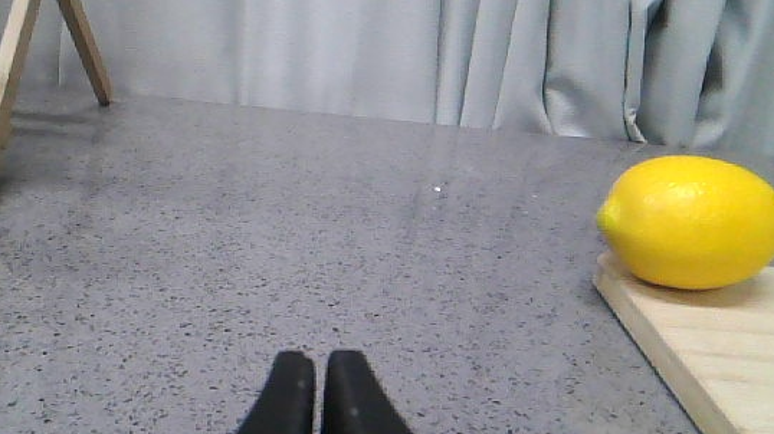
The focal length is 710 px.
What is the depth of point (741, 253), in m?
0.322
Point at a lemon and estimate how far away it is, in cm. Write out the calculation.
Location: (689, 222)
Edges: (689, 155), (689, 288)
Size in the image = 288 - 155 = 133 px
True size ≈ 6.3 cm
Depth = focal length · true size / size in the image = 710 · 6.3 / 133 = 33.6 cm
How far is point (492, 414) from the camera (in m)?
0.276
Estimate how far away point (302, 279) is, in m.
0.368
